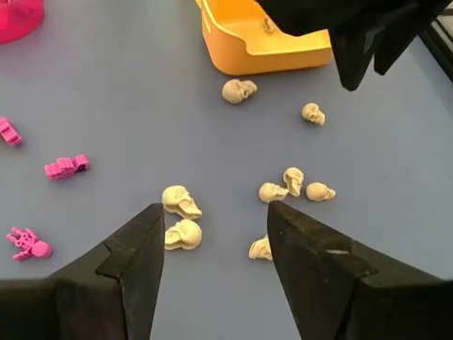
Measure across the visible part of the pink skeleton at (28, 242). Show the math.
Real size ≈ 2.0 cm
Edge pixels: (27, 229), (30, 256)
Apparent size = √((30 - 27)² + (256 - 229)²) = 27 px
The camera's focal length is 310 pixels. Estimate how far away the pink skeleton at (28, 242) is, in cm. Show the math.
Distance from the camera = focal length · real size / apparent size = 310 · 2.0 / 27 = 23.0 cm
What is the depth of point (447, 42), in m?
0.346
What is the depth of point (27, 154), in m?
0.269
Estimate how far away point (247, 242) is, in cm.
23.9
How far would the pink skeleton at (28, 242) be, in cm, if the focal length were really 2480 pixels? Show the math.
Distance from the camera = focal length · real size / apparent size = 2480 · 2.0 / 27 = 183.7 cm
